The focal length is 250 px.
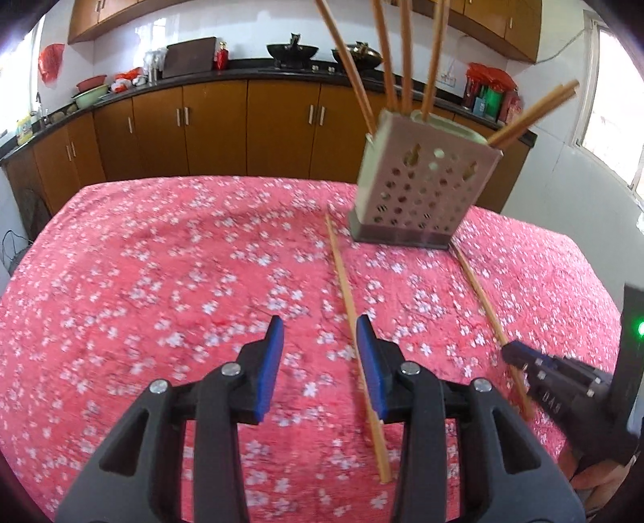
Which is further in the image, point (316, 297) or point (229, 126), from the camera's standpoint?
point (229, 126)

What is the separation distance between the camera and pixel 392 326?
0.19 metres

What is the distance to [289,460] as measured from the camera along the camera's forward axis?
11.3 centimetres

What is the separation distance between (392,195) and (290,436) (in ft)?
0.72

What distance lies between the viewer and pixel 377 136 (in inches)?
7.71

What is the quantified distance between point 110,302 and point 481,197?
6.553ft

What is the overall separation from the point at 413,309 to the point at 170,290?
21.6cm

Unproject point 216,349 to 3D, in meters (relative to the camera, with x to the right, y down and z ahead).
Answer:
(-0.075, 0.062, 0.159)

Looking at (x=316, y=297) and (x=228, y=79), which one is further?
(x=228, y=79)

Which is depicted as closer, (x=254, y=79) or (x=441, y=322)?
(x=441, y=322)

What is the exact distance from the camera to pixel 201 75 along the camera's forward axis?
1007mm

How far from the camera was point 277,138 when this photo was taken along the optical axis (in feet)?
4.03

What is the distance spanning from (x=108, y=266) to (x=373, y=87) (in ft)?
4.41

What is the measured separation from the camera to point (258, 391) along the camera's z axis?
0.233 ft

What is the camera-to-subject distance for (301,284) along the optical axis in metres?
0.21

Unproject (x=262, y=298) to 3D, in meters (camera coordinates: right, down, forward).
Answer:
(-0.047, 0.029, 0.196)

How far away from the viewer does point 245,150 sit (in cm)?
126.4

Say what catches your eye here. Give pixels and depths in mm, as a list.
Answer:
- pink floral tablecloth [169,262]: 207 mm
- perforated beige utensil holder [418,193]: 225 mm
